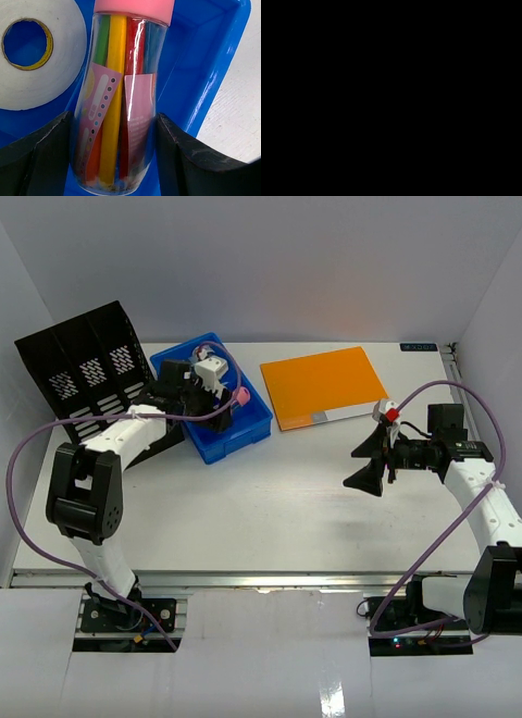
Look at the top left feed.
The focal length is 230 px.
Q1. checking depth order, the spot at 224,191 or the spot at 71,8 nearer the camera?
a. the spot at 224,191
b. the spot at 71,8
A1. a

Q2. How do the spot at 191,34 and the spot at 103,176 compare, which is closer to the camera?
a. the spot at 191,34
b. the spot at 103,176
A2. b

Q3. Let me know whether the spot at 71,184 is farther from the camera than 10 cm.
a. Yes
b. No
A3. a

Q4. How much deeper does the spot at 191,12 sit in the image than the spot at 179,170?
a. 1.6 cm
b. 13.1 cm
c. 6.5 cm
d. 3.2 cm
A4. b

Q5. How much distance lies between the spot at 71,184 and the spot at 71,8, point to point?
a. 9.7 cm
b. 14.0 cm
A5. b

